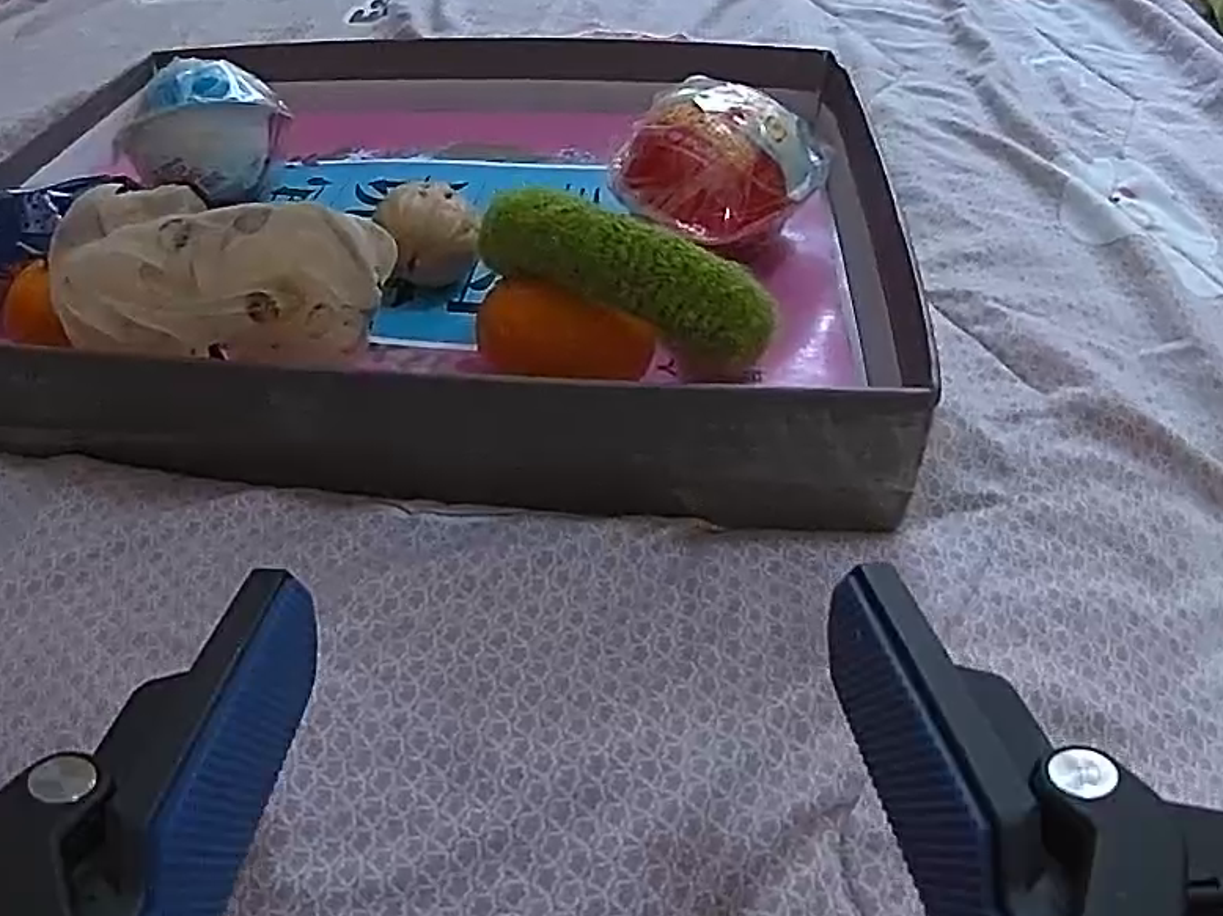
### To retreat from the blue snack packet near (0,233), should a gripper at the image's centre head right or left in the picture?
Right

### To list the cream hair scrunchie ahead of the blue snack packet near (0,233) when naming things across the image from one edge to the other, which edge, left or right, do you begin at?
Right

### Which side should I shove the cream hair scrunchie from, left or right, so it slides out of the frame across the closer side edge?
Right

